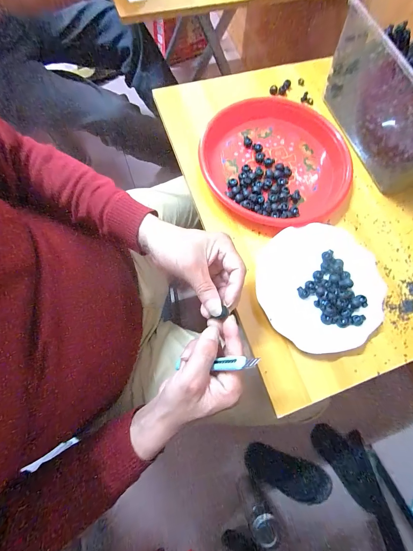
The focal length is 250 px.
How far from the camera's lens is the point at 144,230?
291mm

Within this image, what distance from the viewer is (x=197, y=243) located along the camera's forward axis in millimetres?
280

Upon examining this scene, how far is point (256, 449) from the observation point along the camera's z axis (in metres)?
0.783

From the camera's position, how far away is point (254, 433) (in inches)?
32.49

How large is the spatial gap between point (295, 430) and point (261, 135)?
0.859 metres

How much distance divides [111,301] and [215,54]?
1.235 meters

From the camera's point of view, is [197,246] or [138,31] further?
[138,31]

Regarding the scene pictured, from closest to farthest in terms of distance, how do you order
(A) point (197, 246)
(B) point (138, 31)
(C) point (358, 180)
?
(A) point (197, 246) < (C) point (358, 180) < (B) point (138, 31)

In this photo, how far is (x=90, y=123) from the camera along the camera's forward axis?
64.4 centimetres

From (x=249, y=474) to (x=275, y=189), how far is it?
0.778m

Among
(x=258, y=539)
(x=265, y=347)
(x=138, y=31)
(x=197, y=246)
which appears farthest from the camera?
(x=138, y=31)

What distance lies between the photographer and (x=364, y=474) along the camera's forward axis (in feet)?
2.139

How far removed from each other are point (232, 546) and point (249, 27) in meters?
1.874

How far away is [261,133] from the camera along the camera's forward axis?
460mm

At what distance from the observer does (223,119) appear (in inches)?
17.86

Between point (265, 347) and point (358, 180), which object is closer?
point (265, 347)

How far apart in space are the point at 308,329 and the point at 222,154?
0.323 metres

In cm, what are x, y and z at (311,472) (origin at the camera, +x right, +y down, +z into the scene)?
(30.0, 56.1, 71.4)

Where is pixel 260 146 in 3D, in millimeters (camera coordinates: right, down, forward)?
(94, -226, 439)

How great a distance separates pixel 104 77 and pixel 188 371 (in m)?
1.009

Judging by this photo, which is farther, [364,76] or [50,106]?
[50,106]

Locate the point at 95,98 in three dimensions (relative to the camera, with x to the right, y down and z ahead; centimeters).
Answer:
(-28.1, -44.7, 63.1)

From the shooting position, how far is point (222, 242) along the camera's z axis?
0.928ft
